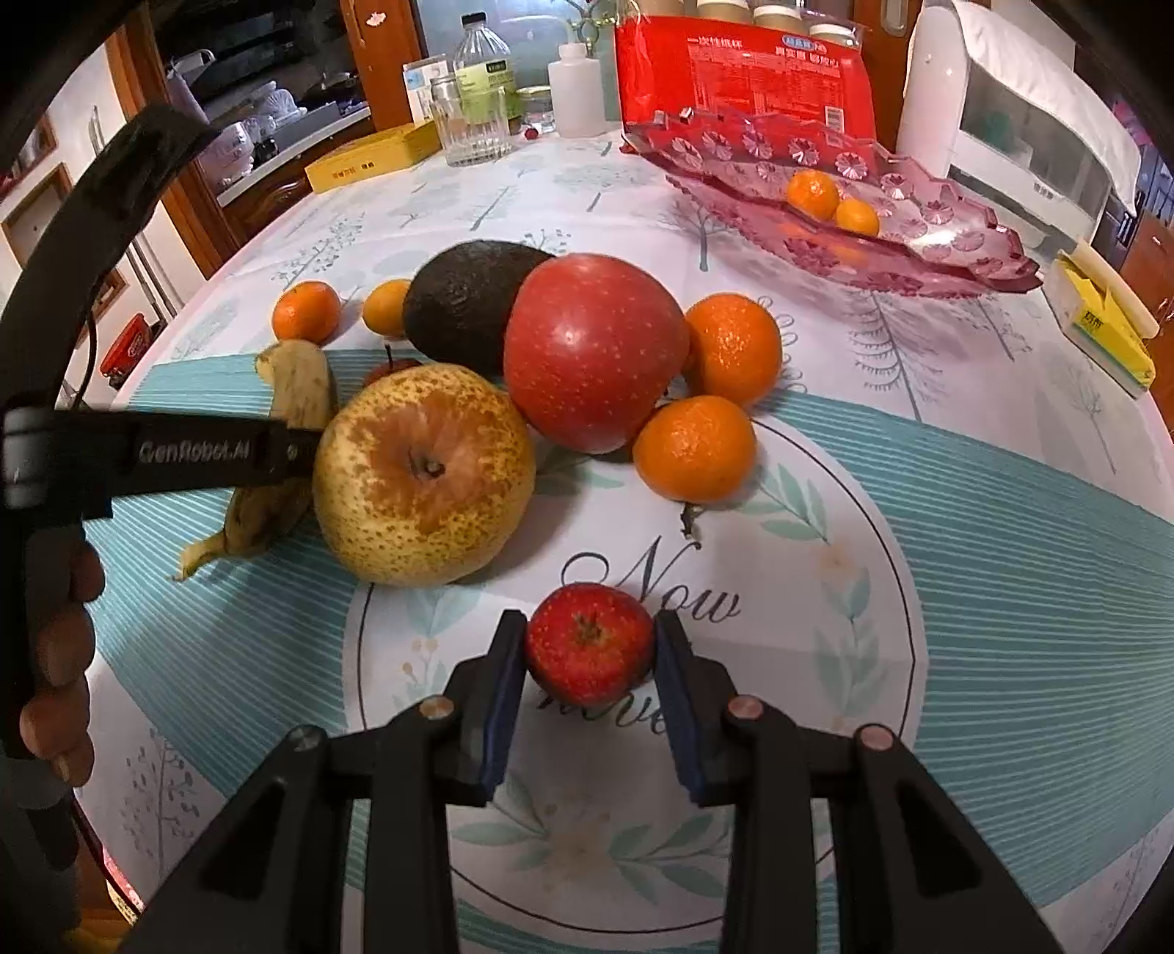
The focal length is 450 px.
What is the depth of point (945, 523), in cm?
14.0
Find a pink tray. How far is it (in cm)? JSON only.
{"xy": [731, 164], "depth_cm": 25.6}
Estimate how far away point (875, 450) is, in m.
0.159
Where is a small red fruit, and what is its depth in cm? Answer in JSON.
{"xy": [588, 637], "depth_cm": 10.2}
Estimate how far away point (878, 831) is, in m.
0.043
